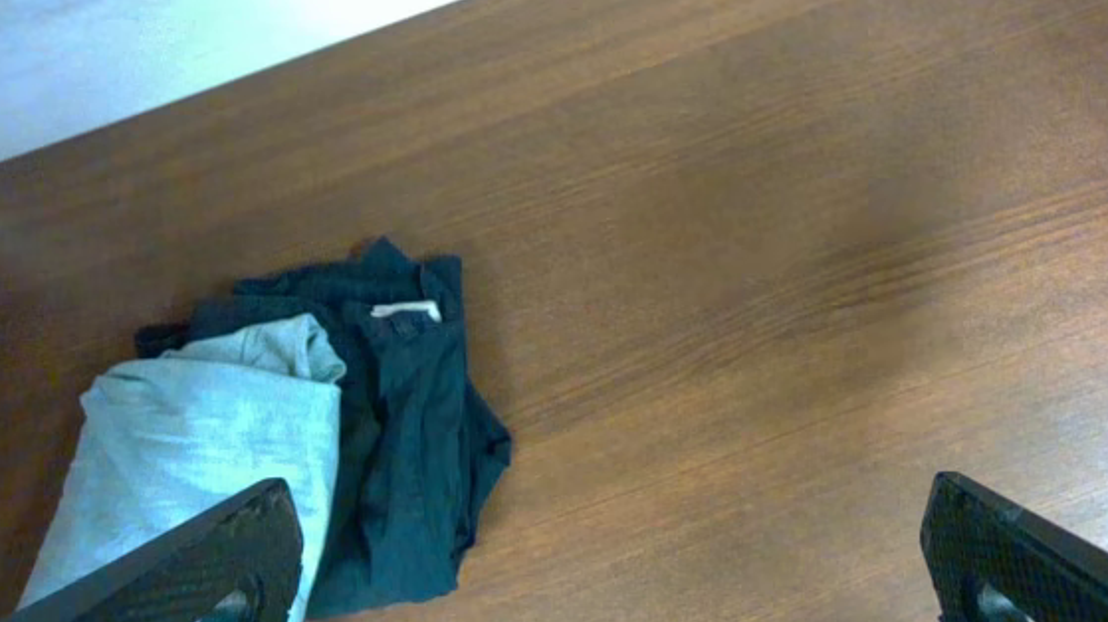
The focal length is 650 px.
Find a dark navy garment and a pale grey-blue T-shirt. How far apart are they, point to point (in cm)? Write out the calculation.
Dark navy garment: at (419, 401), depth ≈ 42.9 cm
Pale grey-blue T-shirt: at (189, 442), depth ≈ 39.8 cm
Difference across the image ≈ 13.7 cm
Depth difference = 42.9 - 39.8 = 3.1 cm
Straight-line distance = √(difference across the image² + depth difference²) = √(13.7² + 3.1²) = 14.0 cm
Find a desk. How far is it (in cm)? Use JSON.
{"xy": [813, 183], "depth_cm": 52.5}
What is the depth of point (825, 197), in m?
0.521
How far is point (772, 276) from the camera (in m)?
0.503
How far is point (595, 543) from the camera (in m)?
0.452
